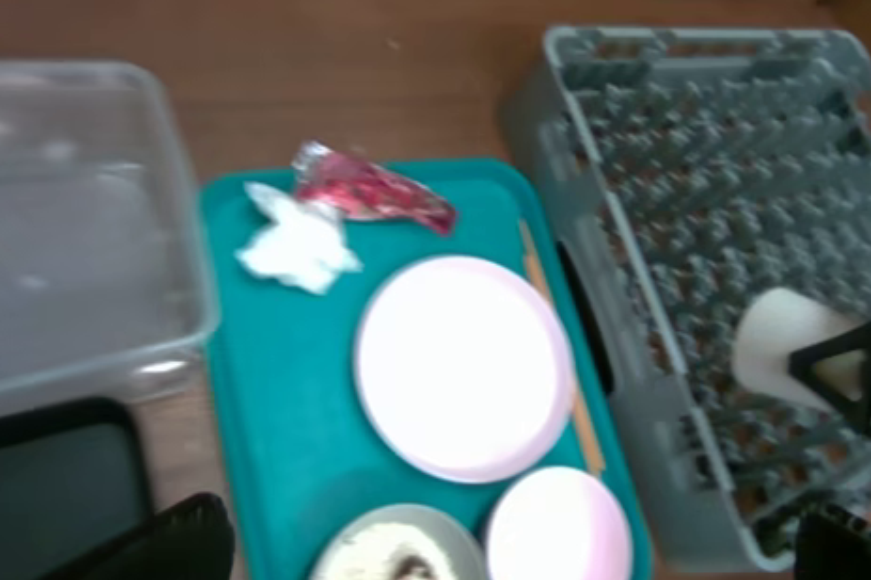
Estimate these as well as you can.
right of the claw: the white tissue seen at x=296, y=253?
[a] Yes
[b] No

b

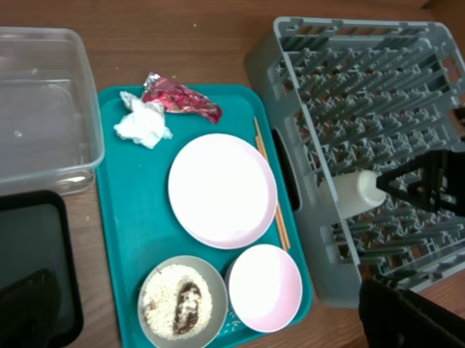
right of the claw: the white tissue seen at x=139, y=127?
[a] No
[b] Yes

a

